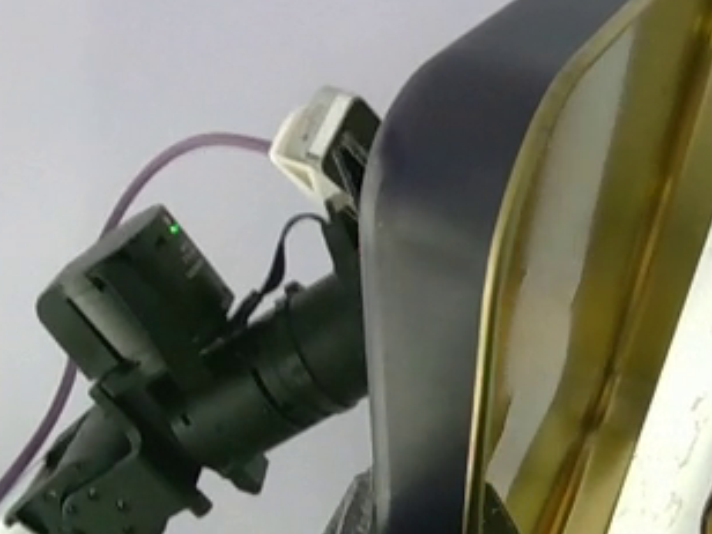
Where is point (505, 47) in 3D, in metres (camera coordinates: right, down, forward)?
(0.016, -0.024, 0.101)

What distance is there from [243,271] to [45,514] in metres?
0.347

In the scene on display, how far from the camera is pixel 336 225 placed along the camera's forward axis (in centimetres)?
39.4

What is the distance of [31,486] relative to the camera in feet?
1.403

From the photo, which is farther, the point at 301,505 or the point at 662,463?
the point at 301,505

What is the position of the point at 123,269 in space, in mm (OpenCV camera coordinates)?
(-93, 2, 376)

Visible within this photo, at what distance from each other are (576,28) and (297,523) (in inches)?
31.45

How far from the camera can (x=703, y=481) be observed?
1.389 feet

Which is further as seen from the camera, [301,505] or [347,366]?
[301,505]

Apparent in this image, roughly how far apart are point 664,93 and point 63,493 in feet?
1.054

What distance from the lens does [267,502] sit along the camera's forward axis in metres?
0.842

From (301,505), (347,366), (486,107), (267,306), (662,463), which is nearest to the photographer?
(486,107)

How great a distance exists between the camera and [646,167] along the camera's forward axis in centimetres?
22.2

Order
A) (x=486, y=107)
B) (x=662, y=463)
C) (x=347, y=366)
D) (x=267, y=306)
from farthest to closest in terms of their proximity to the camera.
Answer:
(x=662, y=463) → (x=267, y=306) → (x=347, y=366) → (x=486, y=107)

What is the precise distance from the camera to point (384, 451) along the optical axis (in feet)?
0.325

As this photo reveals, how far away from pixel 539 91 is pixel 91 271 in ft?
1.019

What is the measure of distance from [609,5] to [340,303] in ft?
0.900

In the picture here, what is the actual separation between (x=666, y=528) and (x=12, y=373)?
56.6 centimetres

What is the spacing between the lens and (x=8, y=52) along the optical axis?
69.0cm

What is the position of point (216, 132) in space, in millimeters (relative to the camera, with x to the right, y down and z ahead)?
(-103, -98, 707)

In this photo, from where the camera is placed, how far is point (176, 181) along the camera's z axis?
720 millimetres

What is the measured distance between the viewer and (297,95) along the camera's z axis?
69.3cm

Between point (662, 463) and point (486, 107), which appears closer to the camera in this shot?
point (486, 107)
